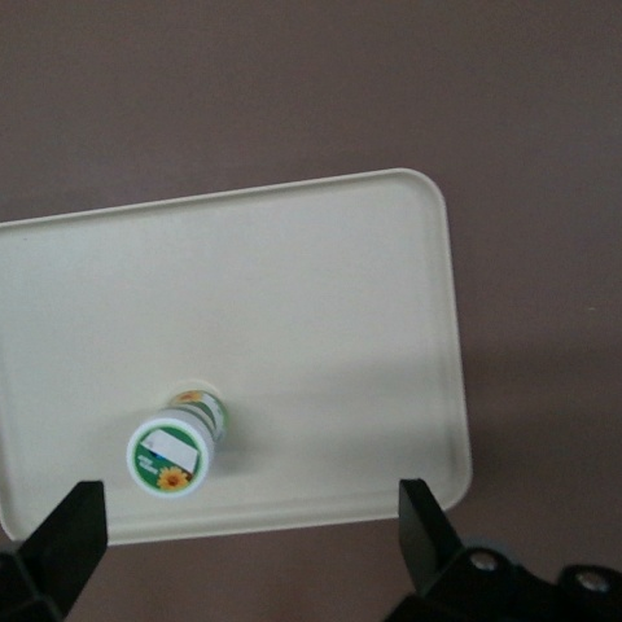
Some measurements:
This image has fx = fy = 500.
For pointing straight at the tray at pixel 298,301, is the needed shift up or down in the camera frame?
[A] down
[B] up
B
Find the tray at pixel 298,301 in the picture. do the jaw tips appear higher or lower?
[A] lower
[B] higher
A
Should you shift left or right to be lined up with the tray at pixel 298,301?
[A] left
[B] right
B
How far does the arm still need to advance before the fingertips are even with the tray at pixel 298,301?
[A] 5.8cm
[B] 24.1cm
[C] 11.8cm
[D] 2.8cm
B
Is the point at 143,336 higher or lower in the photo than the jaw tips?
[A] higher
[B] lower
A
